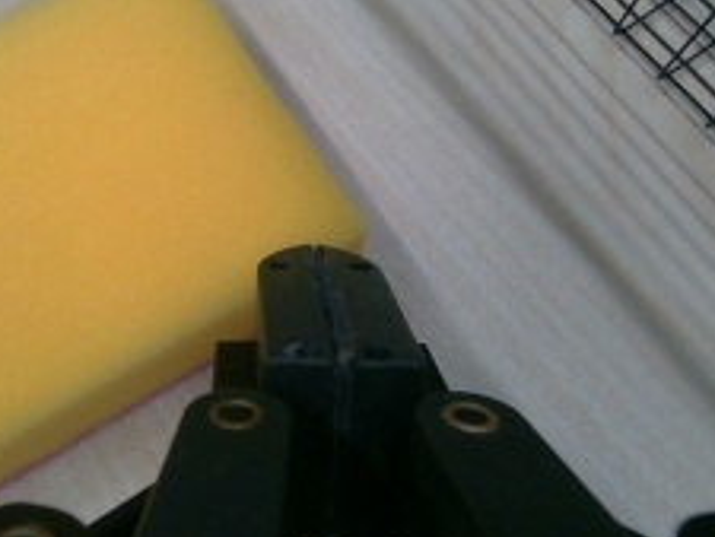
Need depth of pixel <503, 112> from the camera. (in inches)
5.8 in
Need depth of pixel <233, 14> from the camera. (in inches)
5.9 in
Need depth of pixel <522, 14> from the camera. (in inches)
6.0 in
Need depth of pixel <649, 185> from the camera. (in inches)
5.7 in
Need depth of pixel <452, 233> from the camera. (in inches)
5.5 in
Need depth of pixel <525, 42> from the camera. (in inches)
6.0 in
